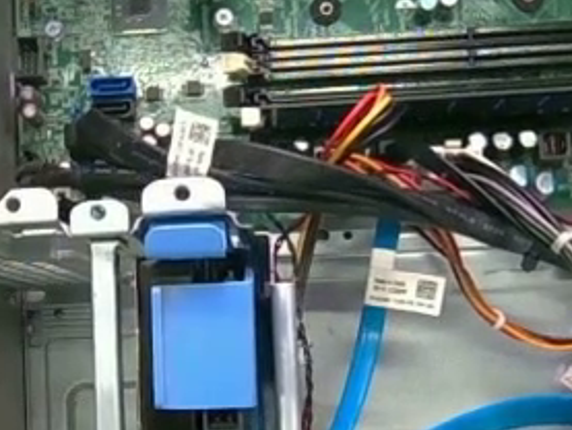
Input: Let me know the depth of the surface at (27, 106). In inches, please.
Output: Around 12.0 in.
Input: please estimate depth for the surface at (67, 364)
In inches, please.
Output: Approximately 12.4 in.
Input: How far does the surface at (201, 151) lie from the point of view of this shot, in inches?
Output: The camera is 9.5 in from the surface at (201, 151).
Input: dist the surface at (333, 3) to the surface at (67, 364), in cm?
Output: I get 17.3 cm.
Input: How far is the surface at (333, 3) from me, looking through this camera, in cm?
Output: Maybe 32.4 cm.
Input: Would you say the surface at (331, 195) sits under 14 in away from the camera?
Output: yes
